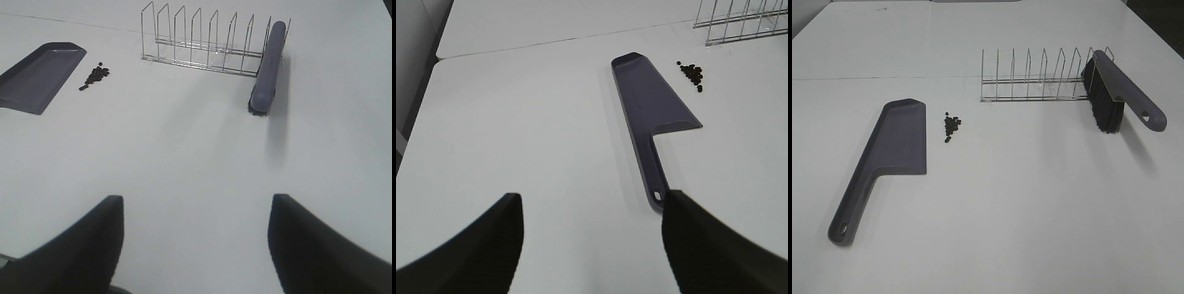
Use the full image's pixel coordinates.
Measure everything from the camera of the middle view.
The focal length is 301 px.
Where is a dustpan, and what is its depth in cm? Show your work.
Location: (650, 110)
Edges: (631, 137), (696, 118)
Span in the image = √((696 - 631)² + (137 - 118)²) = 68 px
Actual span ≈ 10.6 cm
Depth = focal length · actual span / span in the image = 301 · 10.6 / 68 = 46.9 cm
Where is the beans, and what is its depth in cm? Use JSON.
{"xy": [692, 73], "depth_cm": 53.1}
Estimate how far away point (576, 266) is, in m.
0.34
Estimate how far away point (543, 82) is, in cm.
55.2
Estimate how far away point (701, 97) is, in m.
0.50
